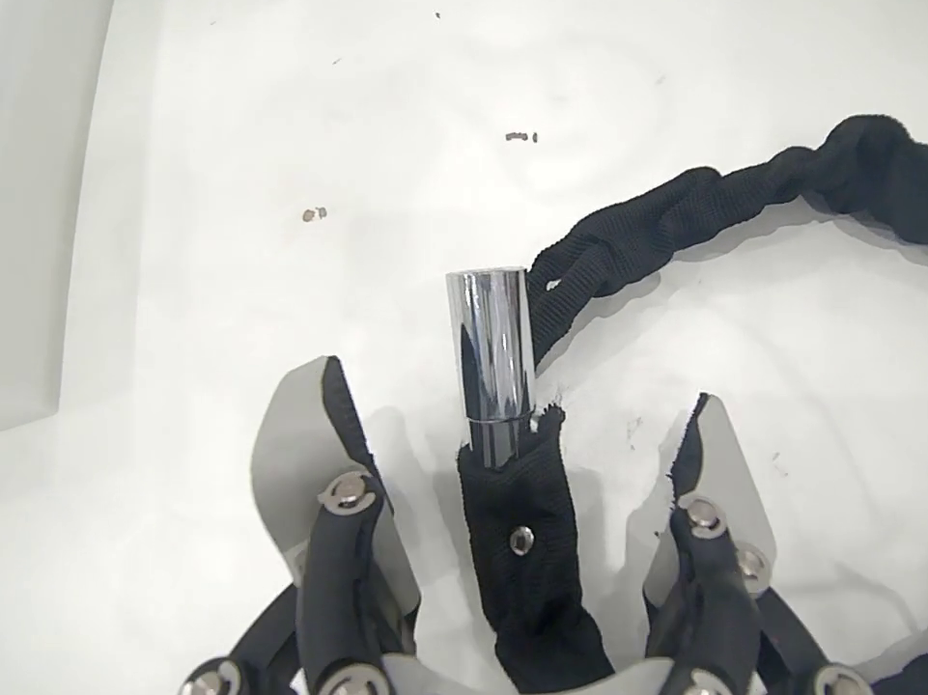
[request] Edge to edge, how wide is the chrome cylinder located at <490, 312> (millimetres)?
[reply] Roughly 18 mm
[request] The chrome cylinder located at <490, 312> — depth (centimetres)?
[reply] Roughly 10.7 cm
